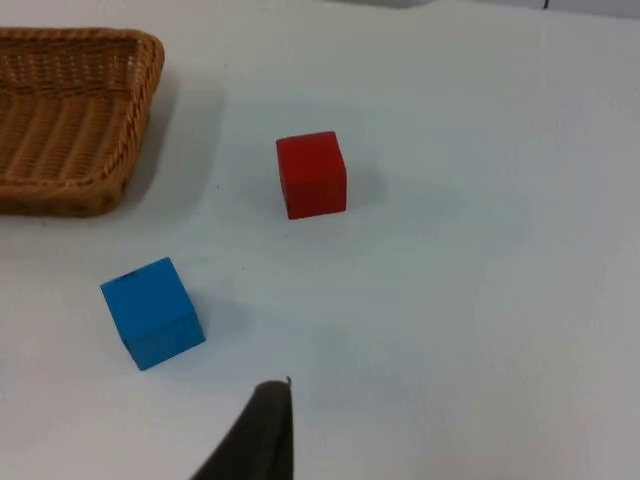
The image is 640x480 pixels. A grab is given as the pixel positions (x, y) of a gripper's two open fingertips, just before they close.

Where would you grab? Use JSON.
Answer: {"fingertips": [[107, 343], [204, 297]]}

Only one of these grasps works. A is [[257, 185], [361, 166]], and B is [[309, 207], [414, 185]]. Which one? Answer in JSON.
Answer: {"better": "A", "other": "finger_hits_object"}

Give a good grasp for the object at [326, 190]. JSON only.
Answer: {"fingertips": [[269, 189], [353, 175]]}

